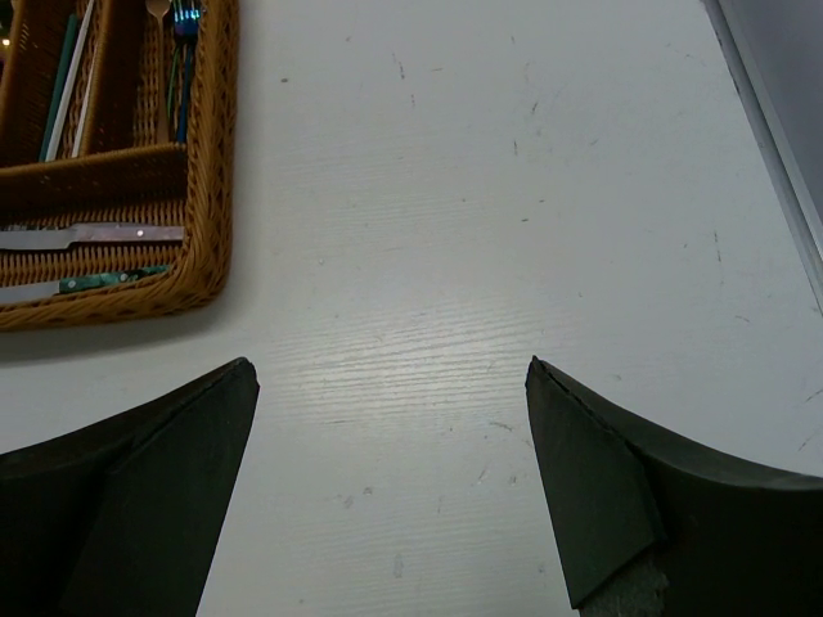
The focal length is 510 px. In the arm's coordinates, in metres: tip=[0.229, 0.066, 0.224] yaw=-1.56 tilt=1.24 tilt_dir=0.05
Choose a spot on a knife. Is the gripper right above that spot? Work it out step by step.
Knife: pixel (90, 235)
Spot straight below the gripper: (444, 444)
Offset right in the picture ≈ -0.288 m
Offset up in the picture ≈ 0.168 m
Picture right, in the arm's axes = (cos(yaw), sin(yaw)) = (cos(-1.56), sin(-1.56)) = (0.011, -1.000)
Picture up, in the arm's axes = (-sin(yaw), cos(yaw)) = (1.000, 0.011)
Move = offset right · picture right + offset up · picture up = -0.288 · (0.011, -1.000) + 0.168 · (1.000, 0.011) = (0.165, 0.290) m
New position = tip + move = (0.229, 0.066) + (0.165, 0.290) = (0.394, 0.356) m
Length of the move = √(0.165² + 0.290²) = 0.334 m
Lined up (within 0.02 m)? 0.334 ≥ 0.02, so no
